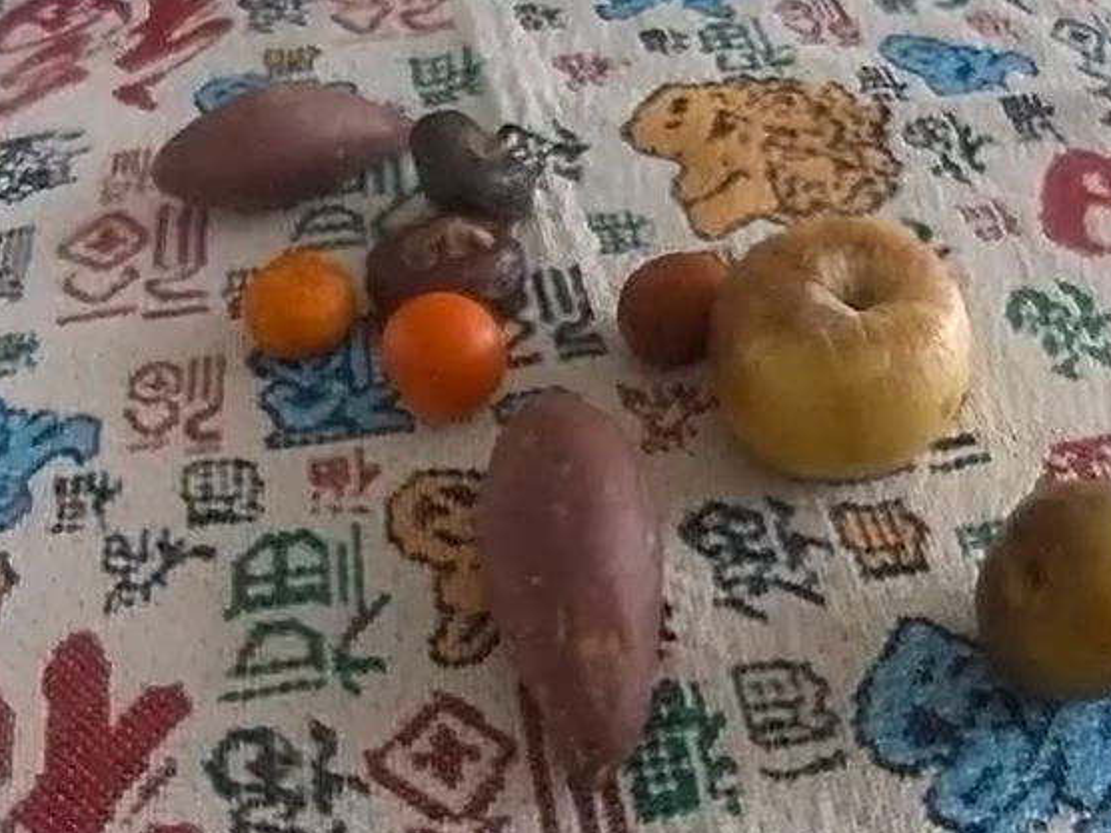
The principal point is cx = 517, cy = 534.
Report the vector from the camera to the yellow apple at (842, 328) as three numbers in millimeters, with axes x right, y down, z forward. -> 74, -43, 268
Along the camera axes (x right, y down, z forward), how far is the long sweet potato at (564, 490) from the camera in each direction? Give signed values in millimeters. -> 11, -6, 259
